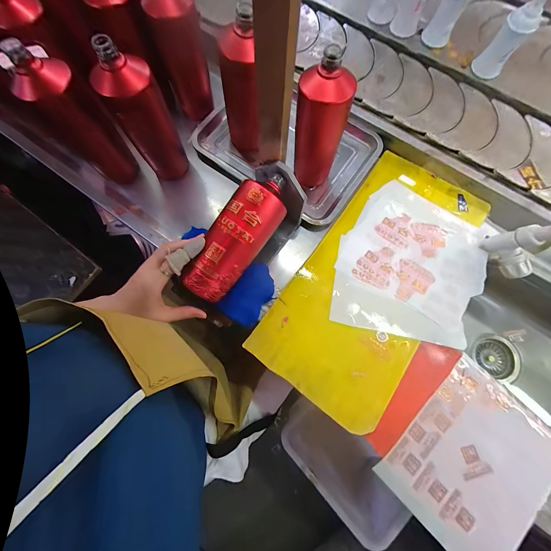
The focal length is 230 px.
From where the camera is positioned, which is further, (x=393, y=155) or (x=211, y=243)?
(x=393, y=155)

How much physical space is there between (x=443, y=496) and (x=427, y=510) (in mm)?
32

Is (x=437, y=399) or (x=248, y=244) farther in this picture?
(x=437, y=399)

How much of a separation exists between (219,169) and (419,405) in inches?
22.29

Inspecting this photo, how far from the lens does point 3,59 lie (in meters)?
0.352

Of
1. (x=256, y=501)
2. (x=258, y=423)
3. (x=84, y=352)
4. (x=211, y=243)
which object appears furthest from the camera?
(x=256, y=501)

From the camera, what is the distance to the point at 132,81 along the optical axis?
0.320 meters

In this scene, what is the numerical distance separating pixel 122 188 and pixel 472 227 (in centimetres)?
71.4

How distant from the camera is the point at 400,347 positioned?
39.9 centimetres

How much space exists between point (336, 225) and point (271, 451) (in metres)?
1.047

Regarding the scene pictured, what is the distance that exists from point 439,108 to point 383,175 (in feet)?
0.701

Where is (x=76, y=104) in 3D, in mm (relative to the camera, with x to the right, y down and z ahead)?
(-286, -245, 337)

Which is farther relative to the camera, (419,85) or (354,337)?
(419,85)

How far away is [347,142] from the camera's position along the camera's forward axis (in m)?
0.512

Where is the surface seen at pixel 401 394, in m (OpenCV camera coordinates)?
(0.205, 0.194, 0.381)

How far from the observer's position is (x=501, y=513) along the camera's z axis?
13.59 inches

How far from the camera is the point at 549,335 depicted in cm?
49.8

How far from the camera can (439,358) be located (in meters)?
0.399

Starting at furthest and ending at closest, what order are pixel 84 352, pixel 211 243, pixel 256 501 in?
pixel 256 501, pixel 211 243, pixel 84 352

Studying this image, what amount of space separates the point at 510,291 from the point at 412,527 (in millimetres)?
899

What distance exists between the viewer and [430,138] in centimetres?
50.0

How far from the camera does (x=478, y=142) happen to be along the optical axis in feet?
1.660

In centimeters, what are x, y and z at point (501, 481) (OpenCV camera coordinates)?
(33.9, 31.0, 35.3)
